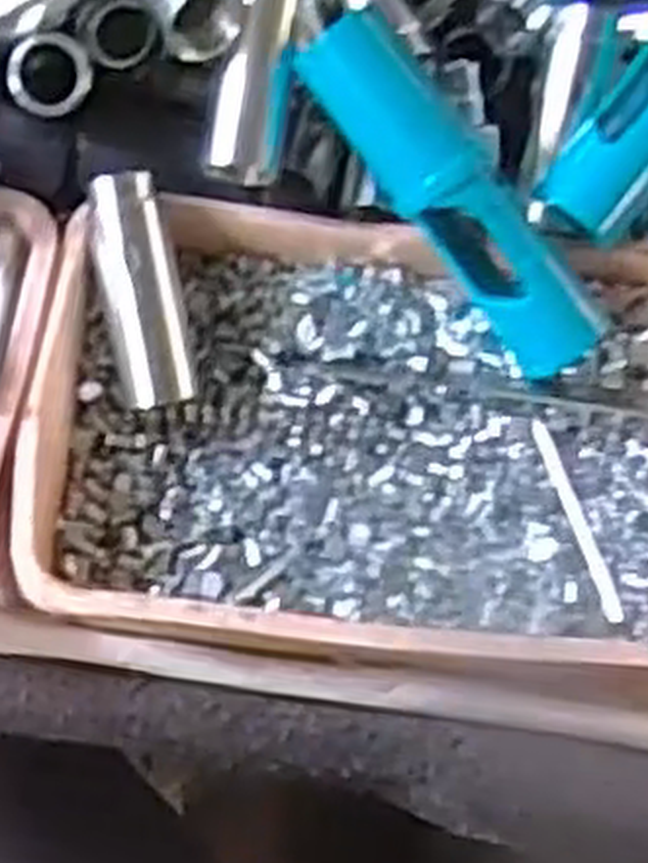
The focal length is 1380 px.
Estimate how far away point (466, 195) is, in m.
0.394
